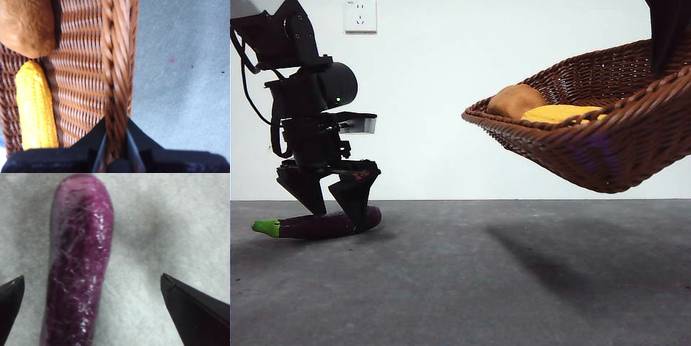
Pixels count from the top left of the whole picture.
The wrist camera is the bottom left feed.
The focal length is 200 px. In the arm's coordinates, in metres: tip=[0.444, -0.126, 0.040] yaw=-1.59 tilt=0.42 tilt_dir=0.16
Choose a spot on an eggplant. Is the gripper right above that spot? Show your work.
Eggplant: pixel (78, 267)
Spot straight below the gripper: (93, 281)
Offset right in the image ≈ -0.007 m
Offset up in the image ≈ 0.011 m
Image right, in the arm's axes = (cos(yaw), sin(yaw)) = (cos(-1.59), sin(-1.59)) = (-0.019, -1.000)
Image up, in the arm's axes = (-sin(yaw), cos(yaw)) = (1.000, -0.019)
Move = offset right × image right + offset up × image up = -0.007 × (-0.019, -1.000) + 0.011 × (1.000, -0.019) = (0.011, 0.007) m
Target = tip + move = (0.444, -0.126) + (0.011, 0.007) = (0.455, -0.119) m
Distance to move = √(0.011² + 0.007²) = 0.013 m
Lined up (within 0.02 m)? 0.013 < 0.02, so yes
